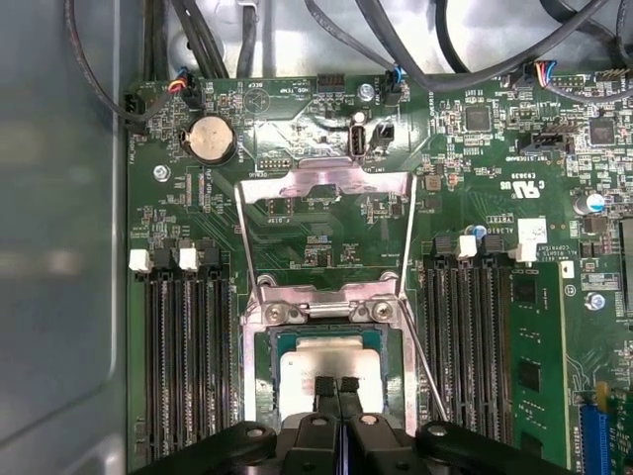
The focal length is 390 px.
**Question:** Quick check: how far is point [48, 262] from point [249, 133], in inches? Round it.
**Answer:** It's about 4 inches.

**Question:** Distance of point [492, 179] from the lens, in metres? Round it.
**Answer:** 0.18 metres or so.

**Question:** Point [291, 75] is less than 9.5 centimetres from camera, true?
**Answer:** no

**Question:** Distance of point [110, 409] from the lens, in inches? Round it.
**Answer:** 6 inches, roughly.

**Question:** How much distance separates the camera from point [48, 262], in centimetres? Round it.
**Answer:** I'd say 13 centimetres.

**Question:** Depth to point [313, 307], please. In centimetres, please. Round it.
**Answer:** That's 17 centimetres.

